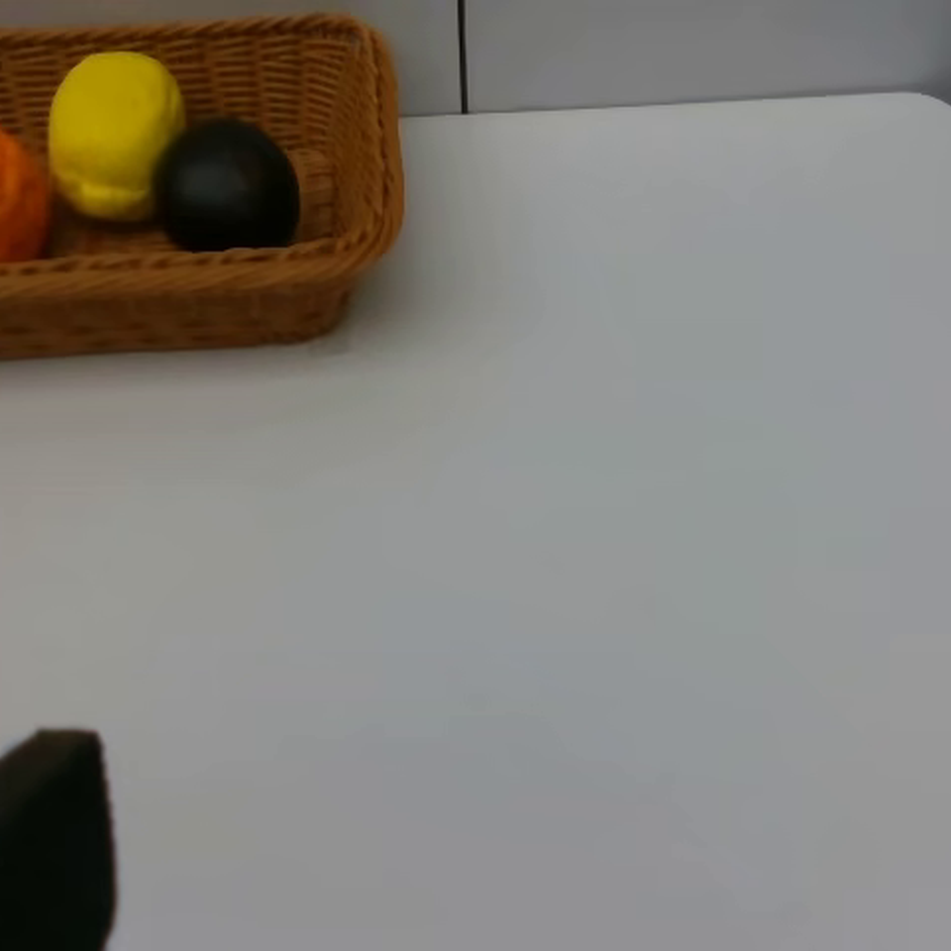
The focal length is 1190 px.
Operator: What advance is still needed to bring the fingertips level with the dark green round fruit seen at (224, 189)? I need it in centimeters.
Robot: About 42.2 cm along the axis.
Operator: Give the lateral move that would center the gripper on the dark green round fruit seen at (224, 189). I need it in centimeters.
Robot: Something like 12.3 cm left.
